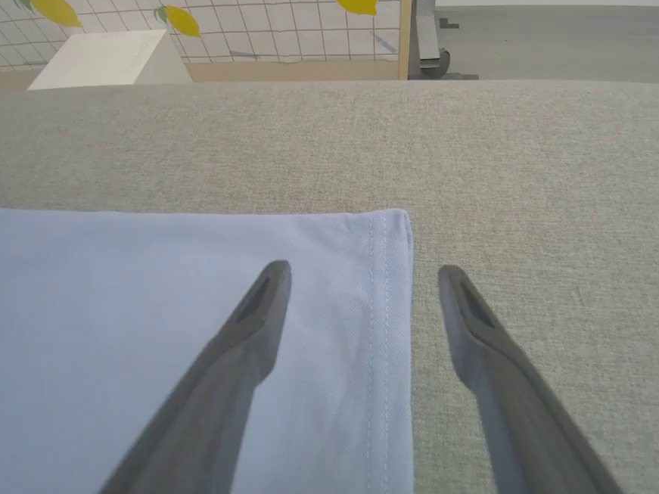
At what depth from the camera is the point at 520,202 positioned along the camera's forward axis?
0.622 feet

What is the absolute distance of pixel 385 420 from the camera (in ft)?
0.464

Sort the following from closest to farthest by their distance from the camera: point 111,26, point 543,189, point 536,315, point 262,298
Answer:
point 262,298, point 536,315, point 543,189, point 111,26

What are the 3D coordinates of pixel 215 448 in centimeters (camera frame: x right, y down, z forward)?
(-1.9, 3.4, 6.4)

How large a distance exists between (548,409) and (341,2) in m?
0.759

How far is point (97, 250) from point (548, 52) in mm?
958

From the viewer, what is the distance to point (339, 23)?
0.691m

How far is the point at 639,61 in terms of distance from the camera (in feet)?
2.429

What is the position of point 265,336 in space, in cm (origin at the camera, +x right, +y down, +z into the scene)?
(-1.4, 2.0, 8.4)

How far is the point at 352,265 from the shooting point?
0.582 feet

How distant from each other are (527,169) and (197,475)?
21.0 cm

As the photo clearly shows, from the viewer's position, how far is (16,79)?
2.983ft

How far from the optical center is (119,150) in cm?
24.4

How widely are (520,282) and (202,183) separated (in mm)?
177

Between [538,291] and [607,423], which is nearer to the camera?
[607,423]

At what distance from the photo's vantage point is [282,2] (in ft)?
2.209

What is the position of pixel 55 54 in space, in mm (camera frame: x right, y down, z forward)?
(-611, -431, 834)

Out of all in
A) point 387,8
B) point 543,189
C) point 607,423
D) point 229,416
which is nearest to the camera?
point 229,416

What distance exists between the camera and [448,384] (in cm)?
14.6

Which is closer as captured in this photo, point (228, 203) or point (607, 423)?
point (607, 423)

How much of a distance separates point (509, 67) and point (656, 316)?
2.621ft

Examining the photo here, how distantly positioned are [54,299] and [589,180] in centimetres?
28.1
